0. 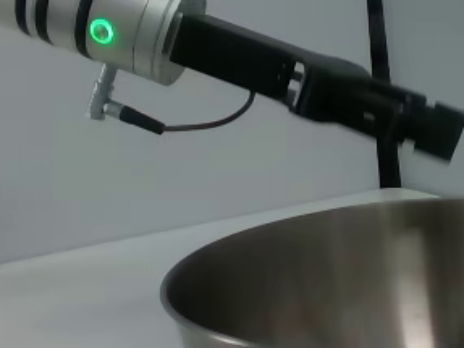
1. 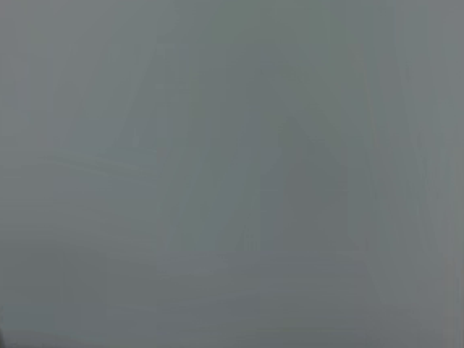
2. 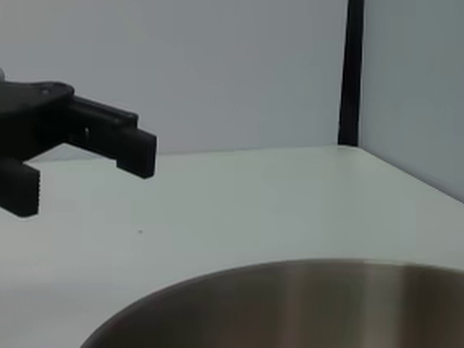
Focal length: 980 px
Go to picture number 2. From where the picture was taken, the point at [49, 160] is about 90.5 cm away.
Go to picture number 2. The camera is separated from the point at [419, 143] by 89.1 cm.
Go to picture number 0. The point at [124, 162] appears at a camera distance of 86.5 cm.
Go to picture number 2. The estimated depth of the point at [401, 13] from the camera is 89.2 cm.
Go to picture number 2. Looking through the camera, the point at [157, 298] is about 39.5 cm away.
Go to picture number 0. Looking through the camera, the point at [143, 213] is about 88.2 cm away.
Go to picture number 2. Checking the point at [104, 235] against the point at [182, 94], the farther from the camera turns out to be the point at [182, 94].
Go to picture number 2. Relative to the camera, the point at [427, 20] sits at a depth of 85.4 cm.
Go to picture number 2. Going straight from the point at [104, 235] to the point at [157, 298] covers 34.0 cm.
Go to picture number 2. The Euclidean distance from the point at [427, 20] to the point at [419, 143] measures 11.4 cm.
